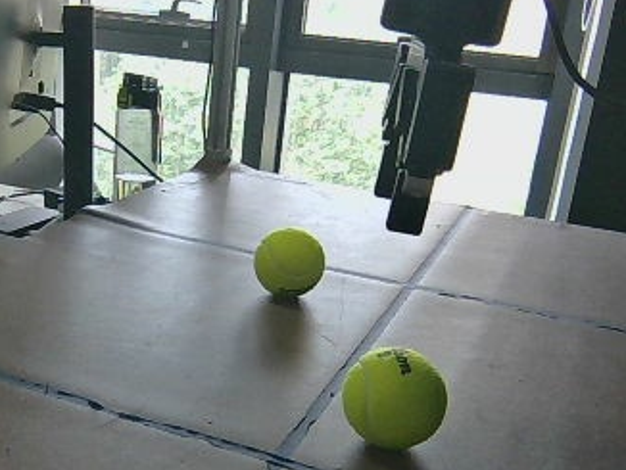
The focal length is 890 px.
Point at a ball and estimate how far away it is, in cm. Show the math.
Pixel: (396, 396)
Opposite edges: (358, 361), (431, 434)
Apparent size = √((431 − 358)² + (434 − 361)²) = 103 px
Actual size ≈ 6.5 cm
Depth = focal length × actual size ÷ apparent size = 890 × 6.5 ÷ 103 = 56.2 cm
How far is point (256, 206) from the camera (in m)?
1.18
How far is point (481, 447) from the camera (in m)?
0.61
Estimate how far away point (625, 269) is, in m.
1.02
